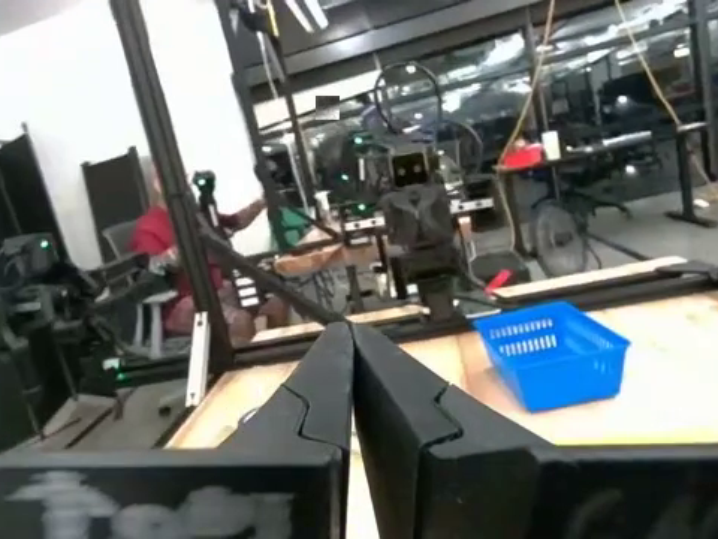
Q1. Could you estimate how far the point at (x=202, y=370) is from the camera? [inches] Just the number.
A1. 27.6

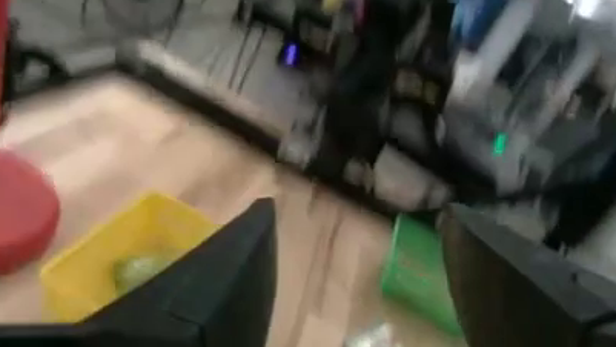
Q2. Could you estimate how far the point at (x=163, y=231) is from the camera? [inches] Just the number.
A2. 18.7

